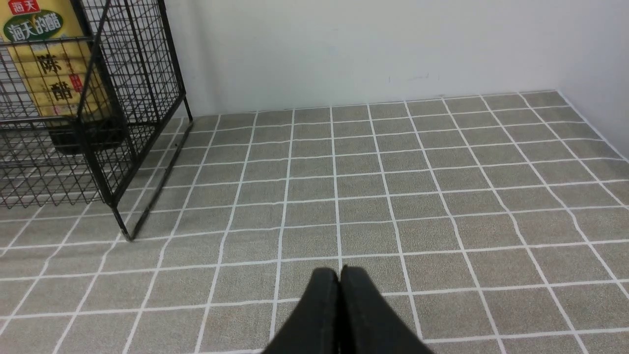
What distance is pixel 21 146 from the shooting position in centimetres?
58.8

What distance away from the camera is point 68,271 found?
37.8 centimetres

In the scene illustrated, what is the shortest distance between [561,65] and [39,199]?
0.64 m

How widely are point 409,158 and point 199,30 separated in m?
0.29

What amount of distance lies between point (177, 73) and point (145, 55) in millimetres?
69

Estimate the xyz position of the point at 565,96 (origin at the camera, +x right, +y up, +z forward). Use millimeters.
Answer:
(322, 118, 598)

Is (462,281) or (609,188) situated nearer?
(462,281)

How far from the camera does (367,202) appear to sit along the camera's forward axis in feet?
1.39

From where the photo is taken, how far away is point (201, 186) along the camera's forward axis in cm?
46.8

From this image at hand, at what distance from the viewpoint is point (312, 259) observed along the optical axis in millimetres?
364

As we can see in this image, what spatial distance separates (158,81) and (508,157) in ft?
1.32

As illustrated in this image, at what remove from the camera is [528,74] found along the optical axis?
58.7 centimetres

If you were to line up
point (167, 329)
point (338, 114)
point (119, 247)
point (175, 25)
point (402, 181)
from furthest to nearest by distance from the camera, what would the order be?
1. point (338, 114)
2. point (175, 25)
3. point (402, 181)
4. point (119, 247)
5. point (167, 329)

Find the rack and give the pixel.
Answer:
(98,147)

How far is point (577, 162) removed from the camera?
0.46 meters

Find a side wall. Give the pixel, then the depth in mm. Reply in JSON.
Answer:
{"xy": [604, 73], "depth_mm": 588}

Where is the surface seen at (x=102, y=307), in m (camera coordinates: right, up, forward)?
(-0.168, -0.093, 0.341)

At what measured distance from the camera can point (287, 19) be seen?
1.737ft

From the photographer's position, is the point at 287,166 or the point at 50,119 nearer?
the point at 50,119
